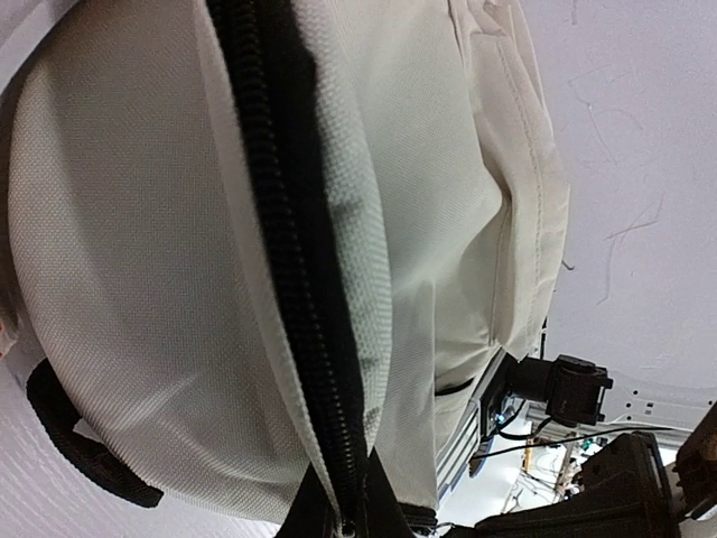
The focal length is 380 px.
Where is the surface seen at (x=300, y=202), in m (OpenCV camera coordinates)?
(-0.008, -0.010, 0.064)

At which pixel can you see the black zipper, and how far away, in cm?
(297, 281), 6.5 cm

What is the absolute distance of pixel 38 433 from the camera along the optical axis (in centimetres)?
9.9

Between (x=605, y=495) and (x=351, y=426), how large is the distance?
145 millimetres

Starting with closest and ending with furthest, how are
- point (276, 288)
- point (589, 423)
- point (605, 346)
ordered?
point (276, 288) → point (589, 423) → point (605, 346)

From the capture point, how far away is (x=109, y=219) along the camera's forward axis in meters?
0.091

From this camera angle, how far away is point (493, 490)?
0.619 m

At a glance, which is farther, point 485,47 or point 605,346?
point 605,346

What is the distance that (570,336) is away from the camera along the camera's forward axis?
2.008 ft

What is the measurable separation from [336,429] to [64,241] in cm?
8.5

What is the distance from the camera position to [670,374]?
0.514 meters

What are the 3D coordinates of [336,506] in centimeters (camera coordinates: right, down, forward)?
(-0.3, 5.2, 7.0)

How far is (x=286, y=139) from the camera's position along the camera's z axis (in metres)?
0.061

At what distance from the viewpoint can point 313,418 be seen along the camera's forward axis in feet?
0.224

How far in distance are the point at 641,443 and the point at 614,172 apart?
0.457 metres

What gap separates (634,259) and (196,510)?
641 millimetres

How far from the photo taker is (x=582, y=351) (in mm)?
610

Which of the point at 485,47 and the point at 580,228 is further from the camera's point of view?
the point at 580,228
